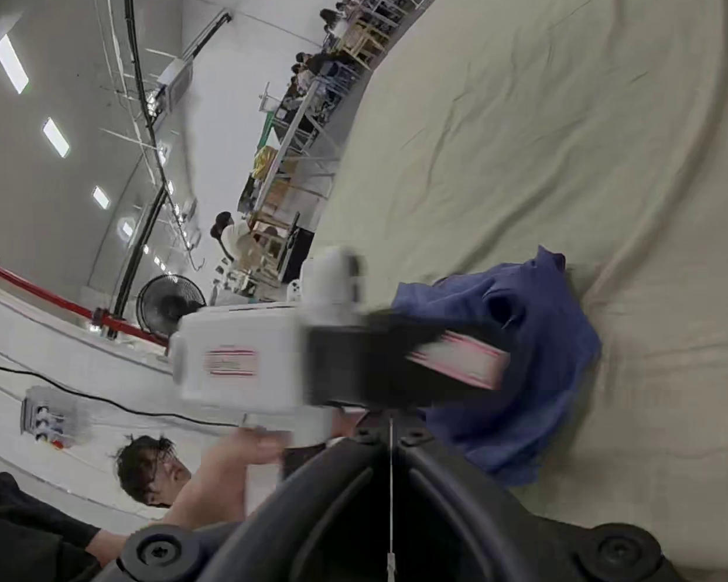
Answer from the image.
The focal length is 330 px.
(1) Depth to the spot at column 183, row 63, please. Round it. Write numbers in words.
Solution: four hundred ninety-seven centimetres
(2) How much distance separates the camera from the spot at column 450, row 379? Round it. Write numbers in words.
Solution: seventeen centimetres
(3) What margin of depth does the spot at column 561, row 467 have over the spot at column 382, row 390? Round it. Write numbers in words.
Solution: three centimetres
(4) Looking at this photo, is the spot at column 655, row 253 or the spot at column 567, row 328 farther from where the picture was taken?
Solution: the spot at column 567, row 328
